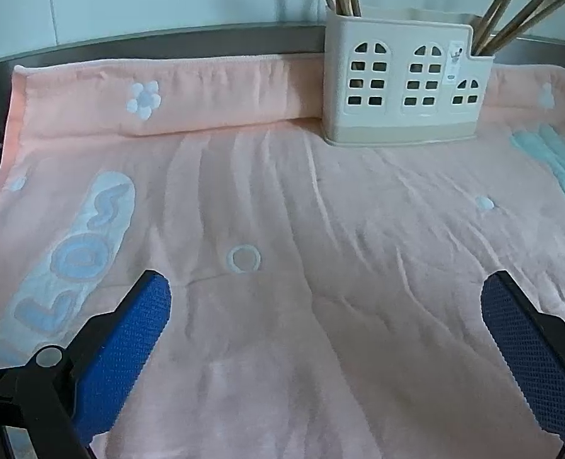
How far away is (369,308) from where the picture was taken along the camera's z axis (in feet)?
0.836

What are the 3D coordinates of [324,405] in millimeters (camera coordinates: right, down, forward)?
(21, 102, 205)

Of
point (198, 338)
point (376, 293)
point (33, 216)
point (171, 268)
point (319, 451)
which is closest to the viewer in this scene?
point (319, 451)

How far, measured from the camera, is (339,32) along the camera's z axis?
0.331 metres

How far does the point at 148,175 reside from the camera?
1.224 feet

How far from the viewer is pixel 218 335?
0.795ft

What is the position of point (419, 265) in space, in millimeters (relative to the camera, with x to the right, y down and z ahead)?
(103, 29, 281)

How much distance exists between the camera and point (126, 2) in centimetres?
36.6

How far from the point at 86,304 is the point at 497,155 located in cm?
44.0

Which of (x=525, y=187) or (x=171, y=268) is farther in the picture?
(x=525, y=187)

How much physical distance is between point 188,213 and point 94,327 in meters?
0.249

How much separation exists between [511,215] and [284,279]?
22.0 centimetres

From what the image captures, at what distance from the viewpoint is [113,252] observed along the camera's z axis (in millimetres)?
296

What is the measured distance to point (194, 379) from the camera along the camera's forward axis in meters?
0.218

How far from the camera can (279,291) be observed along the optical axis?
26.9cm

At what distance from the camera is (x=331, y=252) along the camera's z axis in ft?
0.968

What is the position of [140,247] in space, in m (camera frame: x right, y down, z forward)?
(-0.115, 0.017, 0.301)

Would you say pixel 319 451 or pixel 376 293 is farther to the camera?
pixel 376 293

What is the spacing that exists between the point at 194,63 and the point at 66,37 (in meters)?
0.179

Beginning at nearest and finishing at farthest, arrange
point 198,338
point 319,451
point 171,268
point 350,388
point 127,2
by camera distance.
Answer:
point 319,451 < point 350,388 < point 198,338 < point 171,268 < point 127,2

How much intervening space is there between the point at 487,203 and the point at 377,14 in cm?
23.7

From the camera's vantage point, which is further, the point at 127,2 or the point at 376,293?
the point at 127,2

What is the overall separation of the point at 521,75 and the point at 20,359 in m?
0.641
